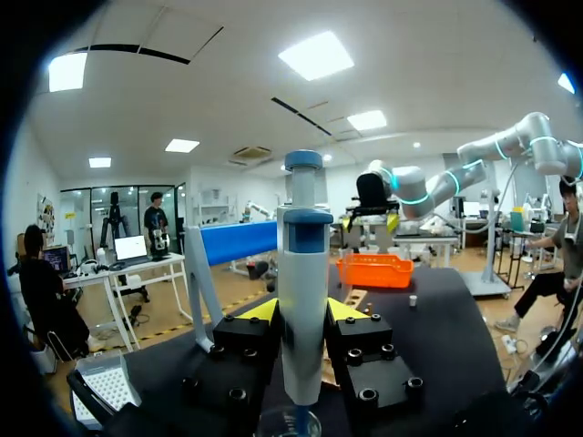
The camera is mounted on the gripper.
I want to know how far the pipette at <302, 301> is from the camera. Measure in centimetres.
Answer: I'd say 8.3cm.
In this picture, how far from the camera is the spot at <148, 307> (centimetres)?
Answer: I'd say 183.6cm.
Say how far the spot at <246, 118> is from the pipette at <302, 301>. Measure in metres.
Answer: About 3.204m.
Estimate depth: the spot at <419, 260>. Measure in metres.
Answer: I'd estimate 2.342m.
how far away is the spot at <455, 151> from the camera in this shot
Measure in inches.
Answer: I'd say 144.2in.
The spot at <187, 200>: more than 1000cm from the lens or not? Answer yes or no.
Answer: No
